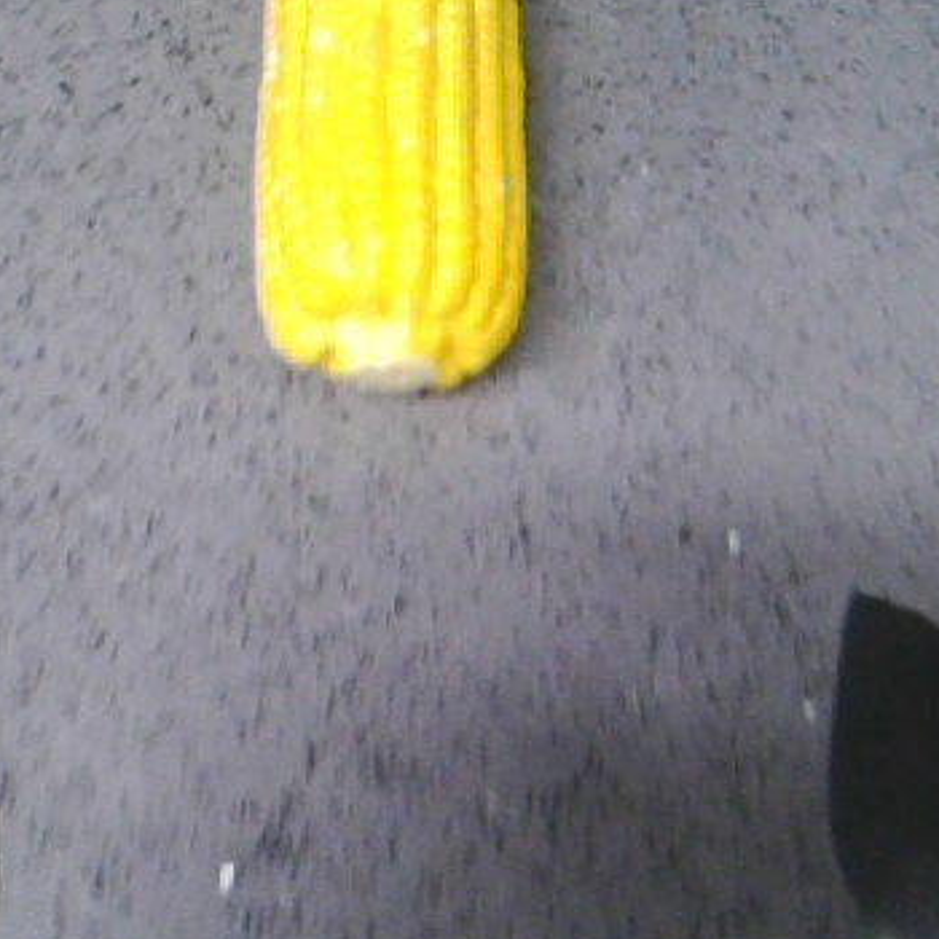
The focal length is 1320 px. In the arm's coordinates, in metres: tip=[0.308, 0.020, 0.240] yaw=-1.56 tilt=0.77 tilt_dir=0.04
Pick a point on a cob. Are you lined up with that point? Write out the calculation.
Cob: pixel (393, 164)
Going straight down, the gripper lands at: (453, 854)
Gap right in the picture: about -0.005 m
Gap up in the picture: about 0.112 m
Picture right, in the arm's axes = (cos(yaw), sin(yaw)) = (cos(-1.56), sin(-1.56)) = (0.011, -1.000)
Picture up, in the arm's axes = (-sin(yaw), cos(yaw)) = (1.000, 0.011)
Move = gap right * picture right + gap up * picture up = -0.005 * (0.011, -1.000) + 0.112 * (1.000, 0.011) = (0.112, 0.006) m
New position = tip + move = (0.308, 0.020) + (0.112, 0.006) = (0.420, 0.026) m
Distance to move = sqrt(0.112^2 + 0.006^2) = 0.112 m
Lined up (within 0.02 m)? 0.112 >= 0.02, so no
